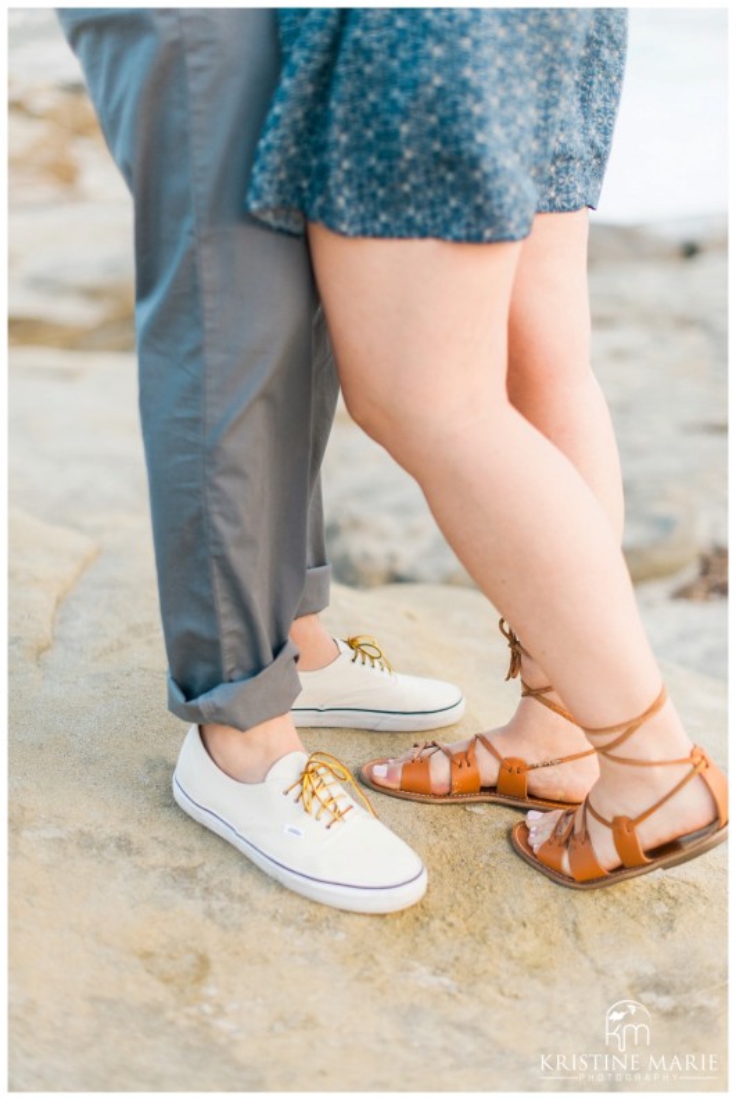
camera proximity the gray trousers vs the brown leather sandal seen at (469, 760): the gray trousers
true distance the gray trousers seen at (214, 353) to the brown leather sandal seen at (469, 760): 55 cm
